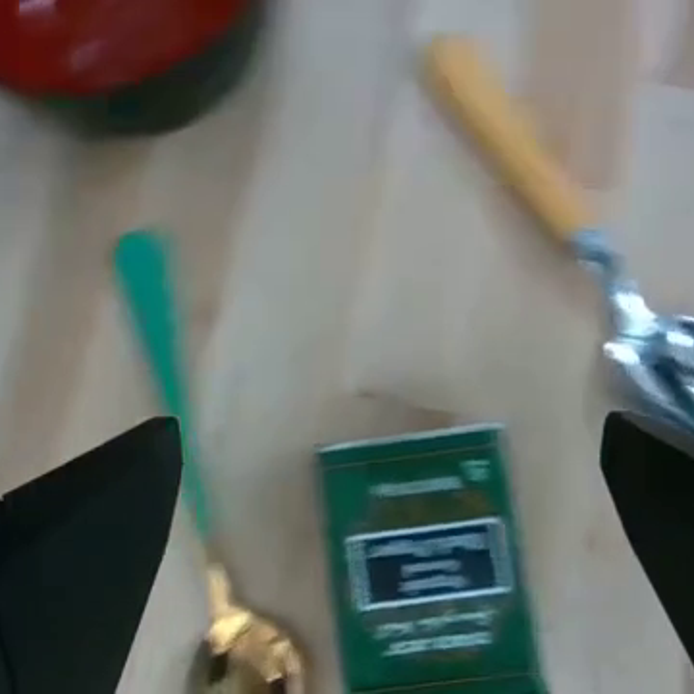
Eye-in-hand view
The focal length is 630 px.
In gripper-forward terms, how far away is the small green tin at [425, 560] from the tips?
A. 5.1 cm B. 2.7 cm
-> A
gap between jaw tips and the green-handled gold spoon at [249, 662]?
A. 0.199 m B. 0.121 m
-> B
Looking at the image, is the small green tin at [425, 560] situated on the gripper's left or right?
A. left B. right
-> B
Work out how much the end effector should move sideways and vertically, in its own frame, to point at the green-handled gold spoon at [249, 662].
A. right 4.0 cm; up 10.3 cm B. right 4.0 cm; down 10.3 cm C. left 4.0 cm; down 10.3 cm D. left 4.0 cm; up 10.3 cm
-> C
